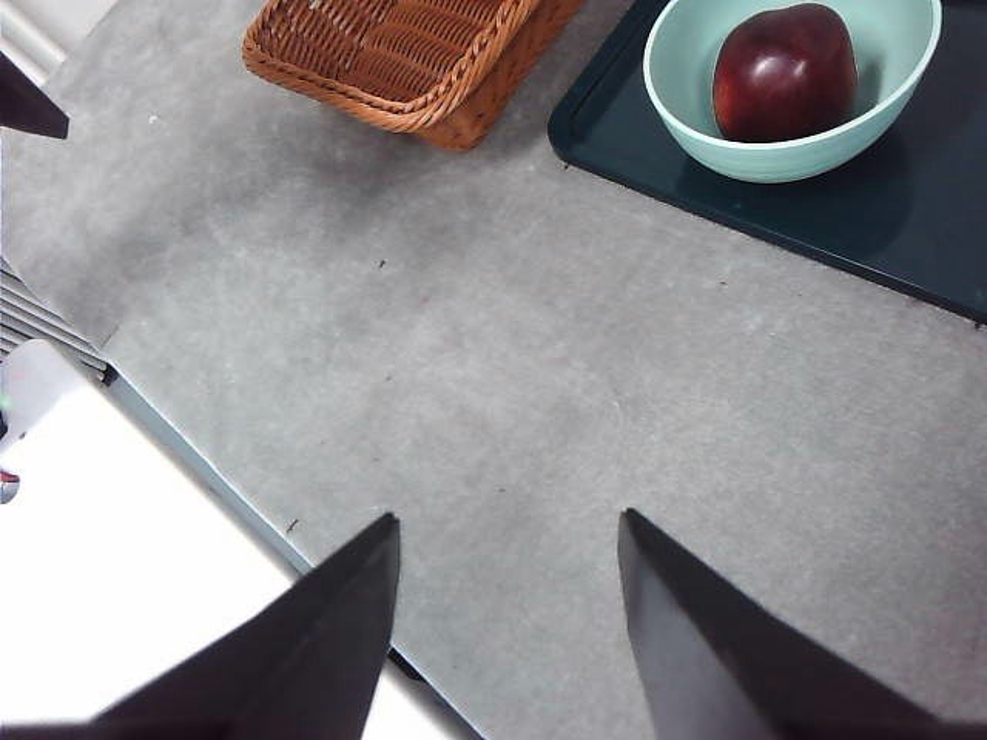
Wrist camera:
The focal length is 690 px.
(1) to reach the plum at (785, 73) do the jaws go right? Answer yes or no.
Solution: Yes
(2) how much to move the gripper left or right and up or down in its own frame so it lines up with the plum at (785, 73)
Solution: The alignment correction needed for the plum at (785, 73) in the end effector's frame is 11.7 cm to the right and 8.1 cm up.
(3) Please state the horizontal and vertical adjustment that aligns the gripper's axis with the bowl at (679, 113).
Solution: You'd move 8.2 cm to the right and 6.5 cm up.
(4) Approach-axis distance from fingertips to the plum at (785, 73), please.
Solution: 21.3 cm or so.
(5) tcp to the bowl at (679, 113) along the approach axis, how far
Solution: Roughly 24.8 cm ahead of the tips.
